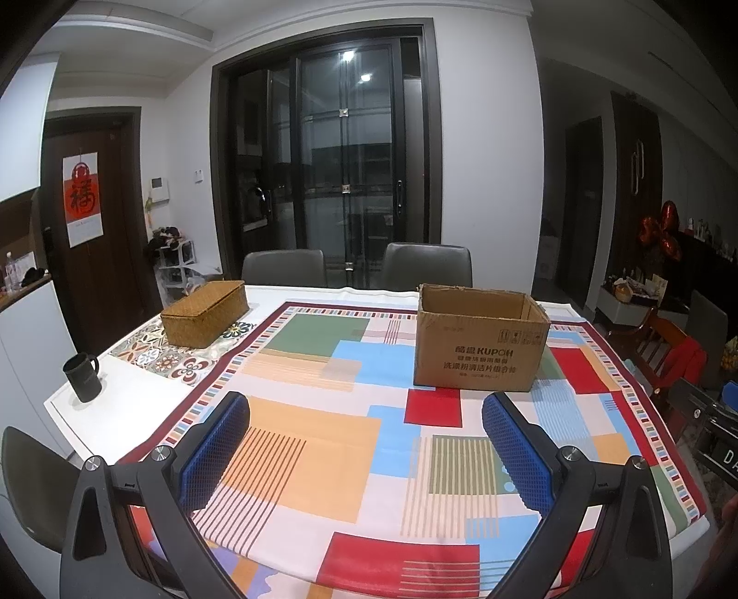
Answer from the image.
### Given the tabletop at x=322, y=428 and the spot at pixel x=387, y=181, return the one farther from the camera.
The spot at pixel x=387, y=181 is the more distant one.

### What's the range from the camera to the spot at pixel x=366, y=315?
79.4 centimeters or so.

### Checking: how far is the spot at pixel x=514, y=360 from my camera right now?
It's roughly 44.0 centimeters from the lens.

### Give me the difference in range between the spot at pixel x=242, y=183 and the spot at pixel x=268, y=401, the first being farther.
I'd say 146.1 centimeters.

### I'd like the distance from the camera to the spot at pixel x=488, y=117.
The camera is 116.1 centimeters from the spot at pixel x=488, y=117.

